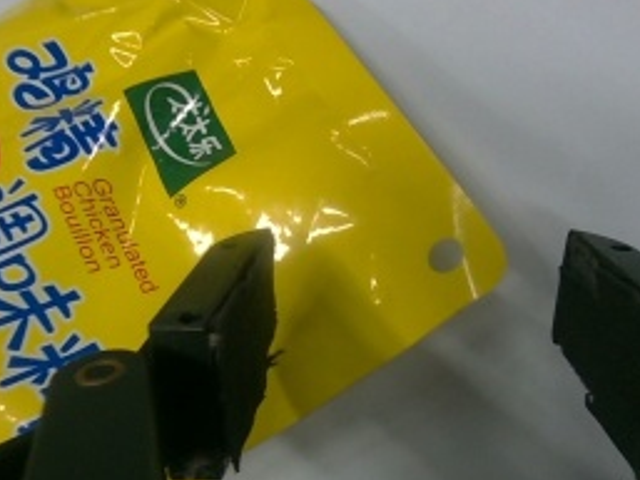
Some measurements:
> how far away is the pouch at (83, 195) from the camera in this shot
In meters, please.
Roughly 0.109 m.
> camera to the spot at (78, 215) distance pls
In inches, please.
Estimated at 4.6 in.
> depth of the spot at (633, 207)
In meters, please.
Depth: 0.123 m.
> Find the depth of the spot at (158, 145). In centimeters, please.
11.0 cm from the camera.
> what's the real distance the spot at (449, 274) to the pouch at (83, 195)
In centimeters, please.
Best guess: 7.2 cm.
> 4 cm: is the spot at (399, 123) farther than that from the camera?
Yep.
